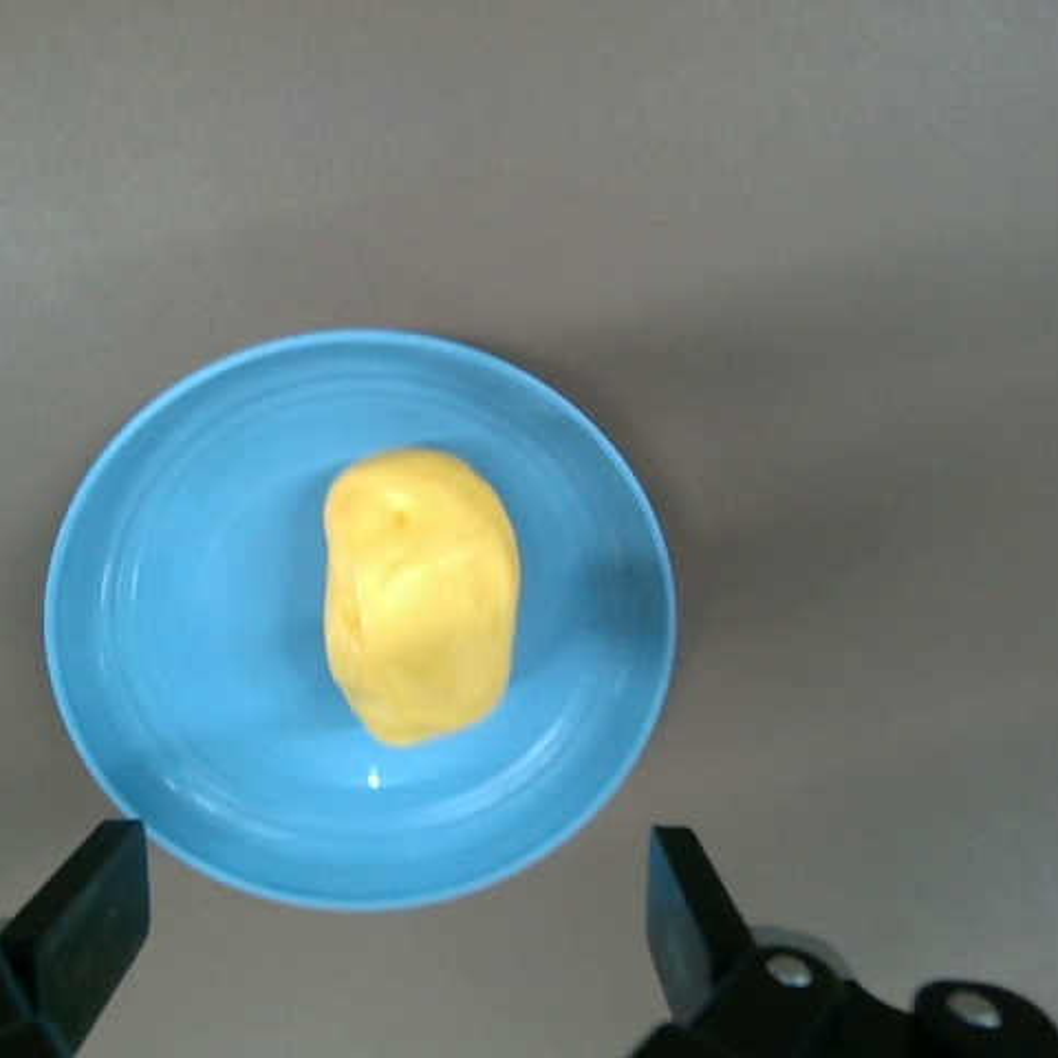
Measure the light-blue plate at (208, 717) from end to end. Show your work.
Actual span ~ 19.7 cm
Edges: (45, 620), (673, 620)
Apparent span = 673 - 45 = 628 px
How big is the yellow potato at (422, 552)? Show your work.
Actual span ~ 8.5 cm
Edges: (422, 450), (422, 739)
Apparent span = 739 - 450 = 289 px
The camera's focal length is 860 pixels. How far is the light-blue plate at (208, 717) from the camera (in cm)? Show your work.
Distance from the camera = focal length * actual span / apparent span = 860 * 19.7 / 628 = 27.0 cm
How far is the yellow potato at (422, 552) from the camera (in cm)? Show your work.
Distance from the camera = focal length * actual span / apparent span = 860 * 8.5 / 289 = 25.3 cm
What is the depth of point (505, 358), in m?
0.272
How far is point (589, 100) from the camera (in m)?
0.252
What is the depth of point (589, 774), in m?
0.298
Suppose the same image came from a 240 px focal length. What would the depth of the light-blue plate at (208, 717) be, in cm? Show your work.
Distance from the camera = focal length * actual span / apparent span = 240 * 19.7 / 628 = 7.5 cm
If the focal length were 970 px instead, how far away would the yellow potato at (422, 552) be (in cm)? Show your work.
Distance from the camera = focal length * actual span / apparent span = 970 * 8.5 / 289 = 28.5 cm
